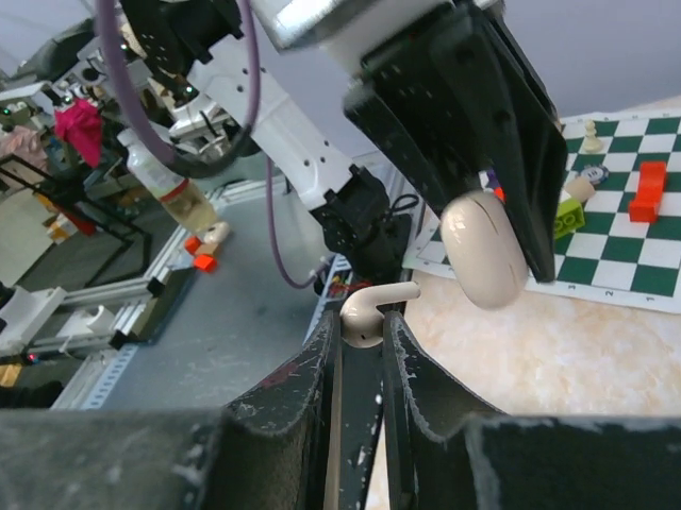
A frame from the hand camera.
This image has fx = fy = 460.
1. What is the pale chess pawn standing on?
The pale pawn is standing on the checkered board.
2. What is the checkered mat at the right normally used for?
Playing chess or checkers
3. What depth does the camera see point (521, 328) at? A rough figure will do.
Around 0.47m
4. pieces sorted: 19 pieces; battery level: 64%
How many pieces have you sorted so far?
19 pieces
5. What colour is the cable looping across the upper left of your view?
The looping cable is purple.
